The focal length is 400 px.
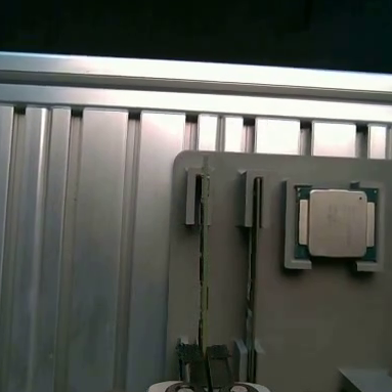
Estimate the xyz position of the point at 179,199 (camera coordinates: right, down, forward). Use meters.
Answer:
(-0.011, 0.003, 0.273)

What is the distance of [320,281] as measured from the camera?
270 millimetres

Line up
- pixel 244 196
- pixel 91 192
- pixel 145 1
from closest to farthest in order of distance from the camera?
pixel 244 196, pixel 91 192, pixel 145 1

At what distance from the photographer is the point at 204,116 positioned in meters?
0.281

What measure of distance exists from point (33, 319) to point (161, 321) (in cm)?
8.6

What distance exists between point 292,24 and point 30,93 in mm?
1064

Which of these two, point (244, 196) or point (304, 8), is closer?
point (244, 196)

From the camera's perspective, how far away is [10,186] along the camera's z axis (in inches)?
10.69

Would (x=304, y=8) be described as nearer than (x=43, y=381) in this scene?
No

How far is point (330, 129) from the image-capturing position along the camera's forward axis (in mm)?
285

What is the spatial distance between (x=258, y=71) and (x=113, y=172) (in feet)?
0.406

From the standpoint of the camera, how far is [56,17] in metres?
1.127

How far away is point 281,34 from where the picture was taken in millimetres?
1164

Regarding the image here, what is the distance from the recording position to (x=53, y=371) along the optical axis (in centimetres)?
26.4

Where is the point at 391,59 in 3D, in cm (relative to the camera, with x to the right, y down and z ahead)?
(56.7, -39.5, 118.3)

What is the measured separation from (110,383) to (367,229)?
0.197 m

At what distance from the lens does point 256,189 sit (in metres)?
0.246
